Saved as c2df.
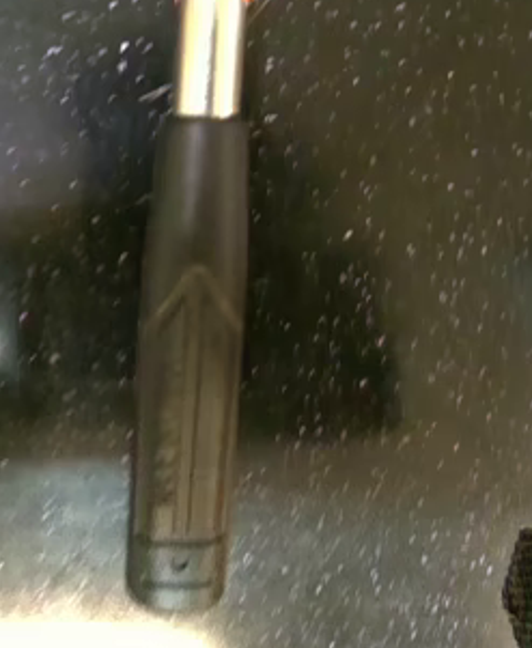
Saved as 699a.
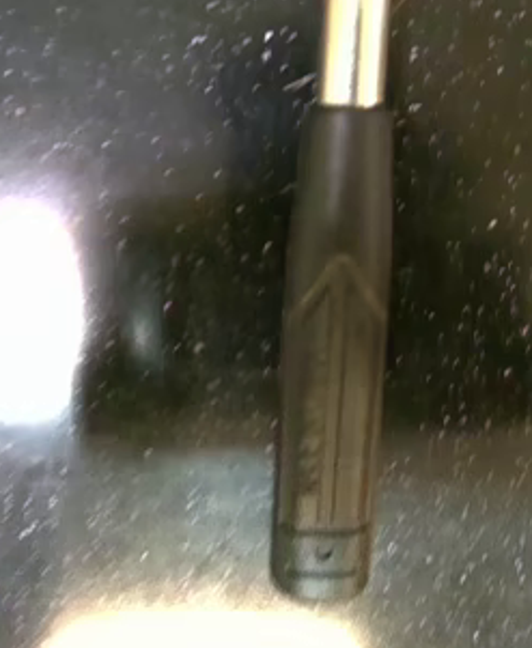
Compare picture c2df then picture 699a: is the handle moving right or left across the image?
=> right
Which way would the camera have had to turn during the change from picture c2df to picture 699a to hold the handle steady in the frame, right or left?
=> right
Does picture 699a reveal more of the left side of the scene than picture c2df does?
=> yes
